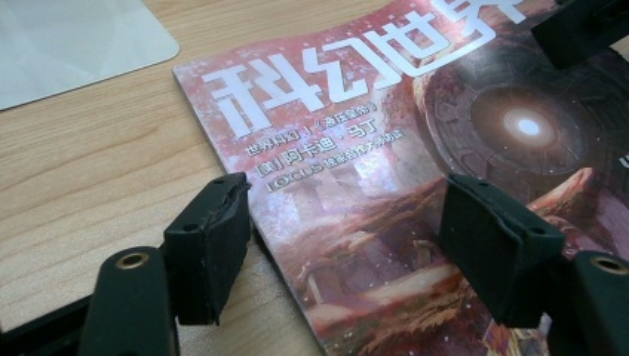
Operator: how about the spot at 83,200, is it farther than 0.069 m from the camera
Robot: Yes.
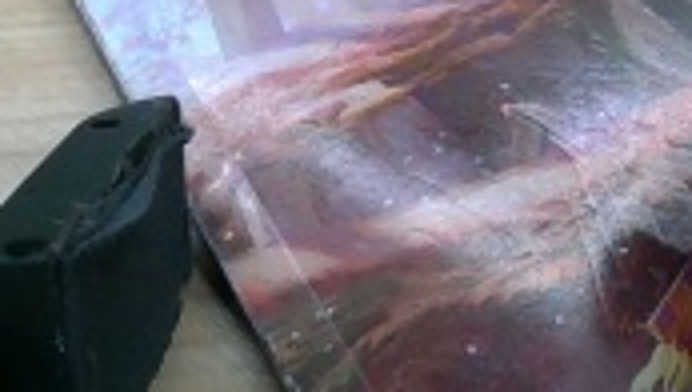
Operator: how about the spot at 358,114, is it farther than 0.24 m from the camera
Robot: No.
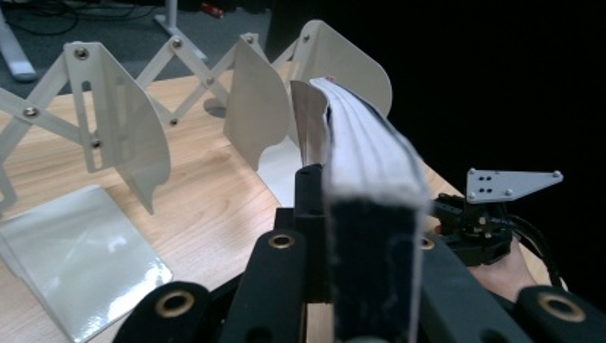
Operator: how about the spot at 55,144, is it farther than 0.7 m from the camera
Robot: No.
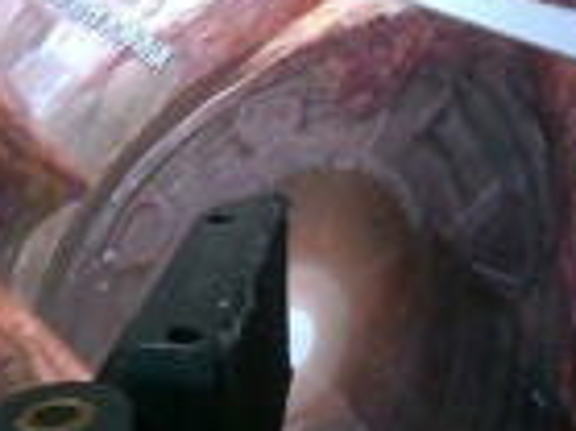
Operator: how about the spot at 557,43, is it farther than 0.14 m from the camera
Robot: No.
